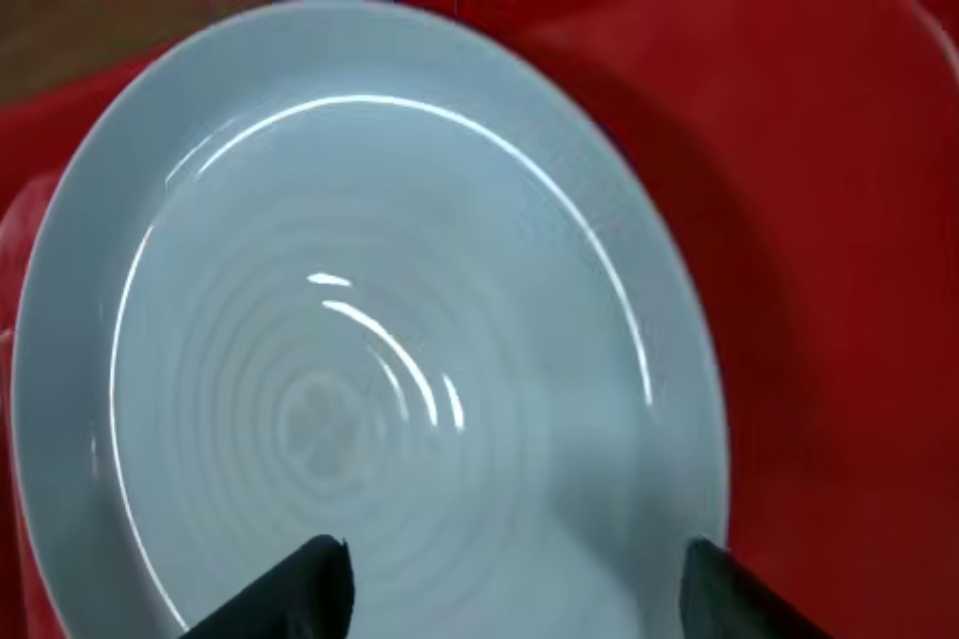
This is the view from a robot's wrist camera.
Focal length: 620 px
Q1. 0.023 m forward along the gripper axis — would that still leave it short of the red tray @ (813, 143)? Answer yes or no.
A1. yes

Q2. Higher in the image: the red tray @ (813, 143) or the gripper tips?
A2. the red tray @ (813, 143)

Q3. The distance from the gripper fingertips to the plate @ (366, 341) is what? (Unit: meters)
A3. 0.066 m

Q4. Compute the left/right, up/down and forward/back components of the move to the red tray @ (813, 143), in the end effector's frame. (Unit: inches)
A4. right 2.2 in, up 2.3 in, forward 1.8 in

